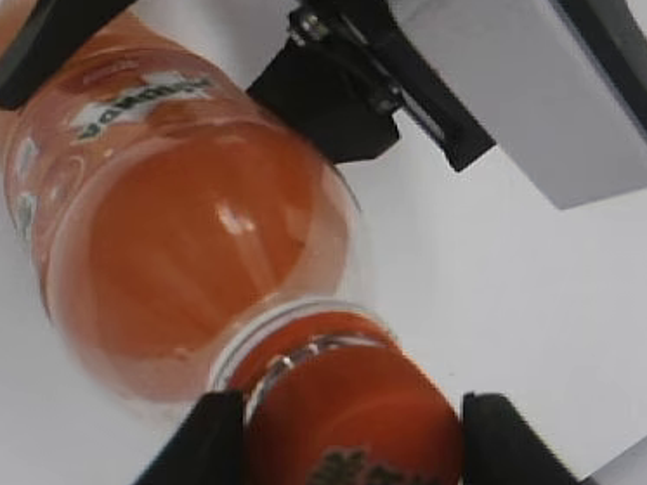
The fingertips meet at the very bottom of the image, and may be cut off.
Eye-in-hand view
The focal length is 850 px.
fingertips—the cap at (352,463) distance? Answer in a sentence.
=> The fingertips are 0.016m from the cap at (352,463).
